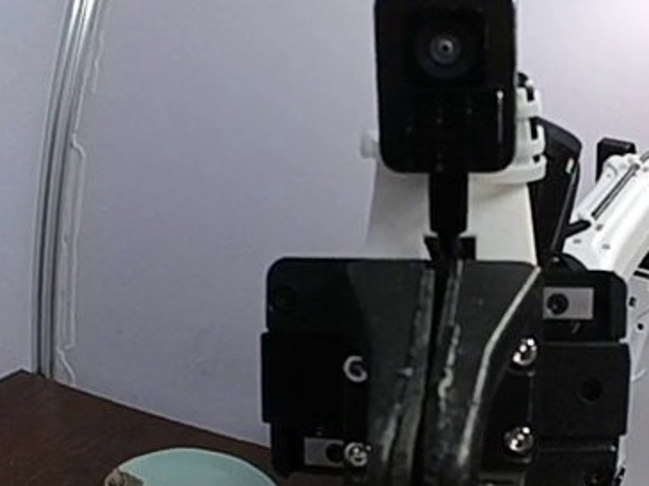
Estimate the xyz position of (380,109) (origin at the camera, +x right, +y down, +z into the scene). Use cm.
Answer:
(1.4, -3.4, 14.8)

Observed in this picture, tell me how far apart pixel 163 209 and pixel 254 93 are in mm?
207

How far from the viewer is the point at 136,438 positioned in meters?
0.727

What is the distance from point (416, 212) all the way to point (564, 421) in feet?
0.229

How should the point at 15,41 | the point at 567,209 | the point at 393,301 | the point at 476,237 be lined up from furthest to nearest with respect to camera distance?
1. the point at 15,41
2. the point at 567,209
3. the point at 476,237
4. the point at 393,301

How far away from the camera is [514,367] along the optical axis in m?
0.128

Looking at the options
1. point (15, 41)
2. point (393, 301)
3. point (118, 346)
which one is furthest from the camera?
point (118, 346)

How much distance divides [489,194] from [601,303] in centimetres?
4.4

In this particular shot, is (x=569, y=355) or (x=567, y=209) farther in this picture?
(x=567, y=209)

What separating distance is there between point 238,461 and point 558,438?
1.946ft

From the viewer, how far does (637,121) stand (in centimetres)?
66.5

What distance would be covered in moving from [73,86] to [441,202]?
822mm

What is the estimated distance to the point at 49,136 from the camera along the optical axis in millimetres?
838

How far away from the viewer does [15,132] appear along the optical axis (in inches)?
30.33

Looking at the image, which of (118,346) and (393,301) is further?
(118,346)

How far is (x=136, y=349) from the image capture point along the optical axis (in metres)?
0.871

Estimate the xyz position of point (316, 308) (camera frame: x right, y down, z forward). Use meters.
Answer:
(-0.002, 0.017, 0.157)

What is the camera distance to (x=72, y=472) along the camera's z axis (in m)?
0.621

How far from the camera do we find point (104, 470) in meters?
0.639

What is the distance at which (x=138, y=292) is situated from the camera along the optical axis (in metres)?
0.857

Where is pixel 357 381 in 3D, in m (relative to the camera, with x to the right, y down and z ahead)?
(0.008, 0.035, 0.149)

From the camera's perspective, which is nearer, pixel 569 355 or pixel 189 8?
pixel 569 355

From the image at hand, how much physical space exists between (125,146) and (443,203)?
0.761 metres
